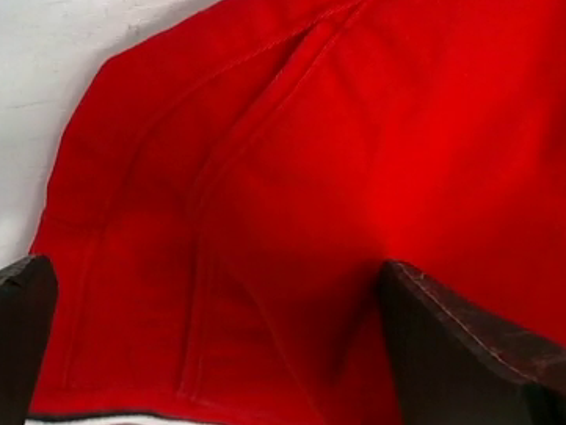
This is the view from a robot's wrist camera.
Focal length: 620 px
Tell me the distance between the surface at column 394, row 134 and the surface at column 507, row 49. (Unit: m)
0.040 m.
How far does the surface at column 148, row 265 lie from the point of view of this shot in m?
0.177 m.
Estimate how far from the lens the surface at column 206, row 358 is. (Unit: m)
0.187 m.
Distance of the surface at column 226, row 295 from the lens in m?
0.183 m.
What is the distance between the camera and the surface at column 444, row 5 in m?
0.168 m.
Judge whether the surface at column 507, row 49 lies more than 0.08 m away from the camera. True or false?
True.
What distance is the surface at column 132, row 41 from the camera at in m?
0.165 m.
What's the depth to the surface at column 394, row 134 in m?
0.174 m.
